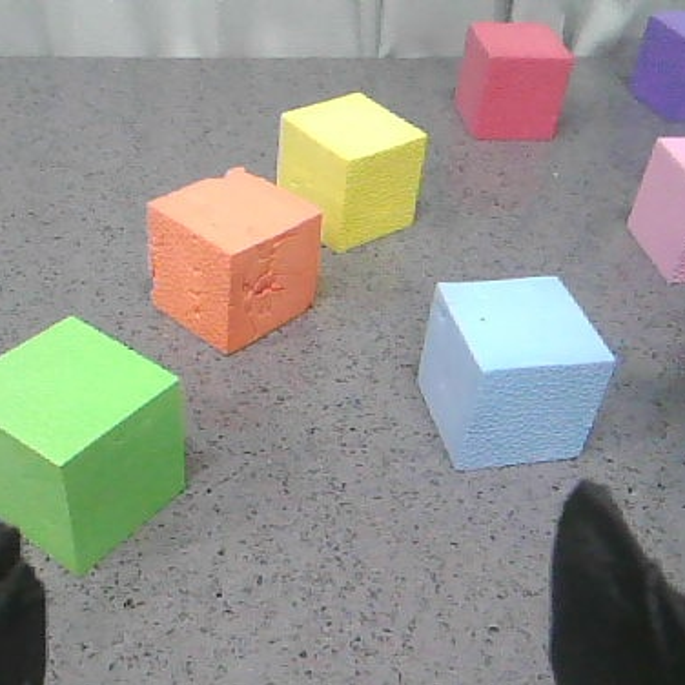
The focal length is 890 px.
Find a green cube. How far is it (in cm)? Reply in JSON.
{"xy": [68, 419], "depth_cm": 31.7}
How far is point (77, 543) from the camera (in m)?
0.329
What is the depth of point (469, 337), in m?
0.373
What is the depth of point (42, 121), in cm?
61.4
